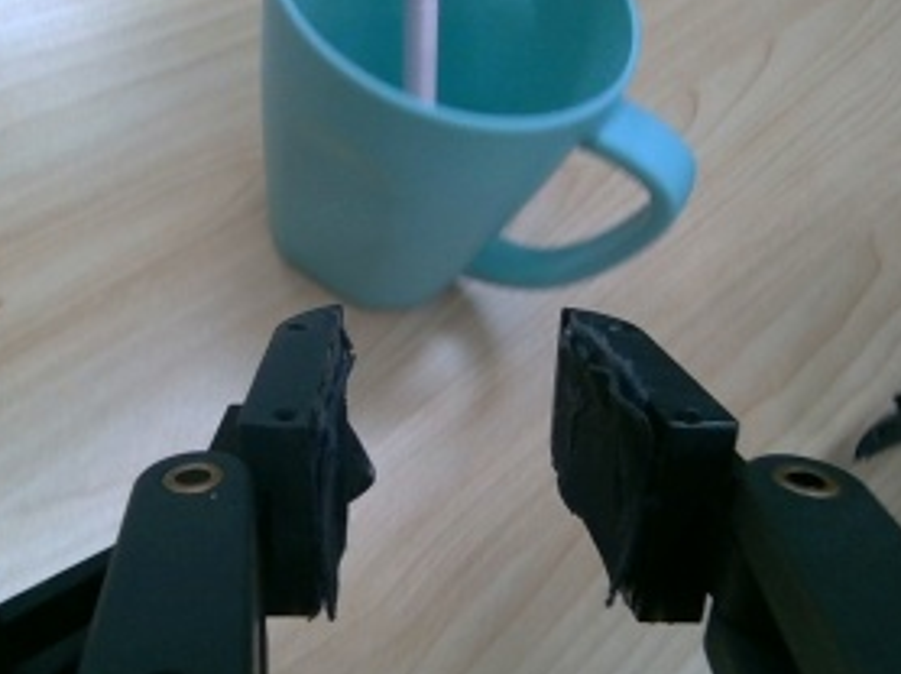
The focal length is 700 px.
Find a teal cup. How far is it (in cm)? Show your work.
Location: (403, 176)
Edge pixels: (264, 137), (678, 137)
Apparent span = 678 − 264 = 414 px
True span ≈ 10.2 cm
Distance = focal length × true span / apparent span = 700 × 10.2 / 414 = 17.2 cm
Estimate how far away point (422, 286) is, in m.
0.22
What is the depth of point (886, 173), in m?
0.32
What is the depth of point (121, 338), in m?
0.21
